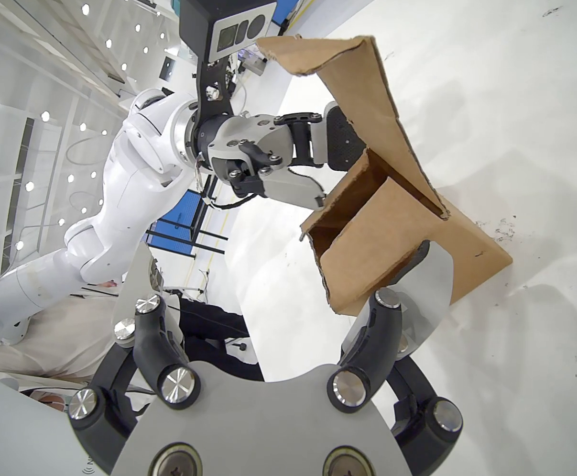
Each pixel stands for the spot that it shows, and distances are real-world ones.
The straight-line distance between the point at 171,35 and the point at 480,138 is 6282 millimeters.
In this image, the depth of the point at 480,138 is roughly 172 millimeters.
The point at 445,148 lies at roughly 195 millimeters from the camera.
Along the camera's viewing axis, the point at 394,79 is 270 millimeters out.
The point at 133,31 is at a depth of 4120 millimeters.
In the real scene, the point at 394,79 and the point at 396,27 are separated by 89 millimeters, point to point.
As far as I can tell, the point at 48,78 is 3218 millimeters from the camera.
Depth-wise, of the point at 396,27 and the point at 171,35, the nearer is the point at 396,27.
